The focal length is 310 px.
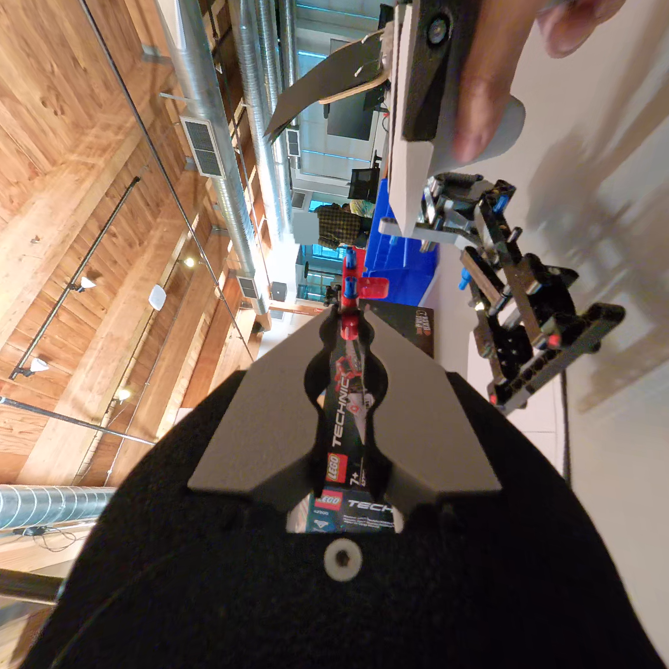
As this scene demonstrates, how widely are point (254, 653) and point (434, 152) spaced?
0.180 meters

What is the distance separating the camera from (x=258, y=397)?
0.087 m

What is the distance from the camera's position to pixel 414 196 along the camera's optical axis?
16.6cm

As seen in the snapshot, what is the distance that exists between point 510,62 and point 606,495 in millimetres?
186

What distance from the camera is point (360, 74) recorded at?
0.969m

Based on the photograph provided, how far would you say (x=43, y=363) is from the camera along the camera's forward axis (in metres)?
2.678

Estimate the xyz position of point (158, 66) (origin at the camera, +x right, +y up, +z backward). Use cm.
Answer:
(-185.6, 285.2, -352.8)

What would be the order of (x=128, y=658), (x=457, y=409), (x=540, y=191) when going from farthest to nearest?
(x=540, y=191) > (x=457, y=409) > (x=128, y=658)

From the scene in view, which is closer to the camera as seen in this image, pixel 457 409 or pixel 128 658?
pixel 128 658

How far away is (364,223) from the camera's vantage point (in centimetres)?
419.6

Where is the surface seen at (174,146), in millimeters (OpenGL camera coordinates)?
(-2107, 2489, -4349)

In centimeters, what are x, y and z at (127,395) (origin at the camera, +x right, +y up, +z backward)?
(-243.6, -73.3, -379.0)

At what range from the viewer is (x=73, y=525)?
2745 millimetres

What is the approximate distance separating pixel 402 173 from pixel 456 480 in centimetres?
14.4

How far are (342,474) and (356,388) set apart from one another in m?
0.105

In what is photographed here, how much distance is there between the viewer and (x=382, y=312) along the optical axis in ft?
1.502

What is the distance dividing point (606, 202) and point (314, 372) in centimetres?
18.6

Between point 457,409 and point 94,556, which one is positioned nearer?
point 94,556

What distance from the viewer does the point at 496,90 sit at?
0.411 ft

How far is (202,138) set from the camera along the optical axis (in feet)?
11.846

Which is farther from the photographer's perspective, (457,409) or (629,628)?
(457,409)

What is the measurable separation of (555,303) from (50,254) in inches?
125.45

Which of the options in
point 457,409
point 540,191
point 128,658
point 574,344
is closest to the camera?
point 128,658
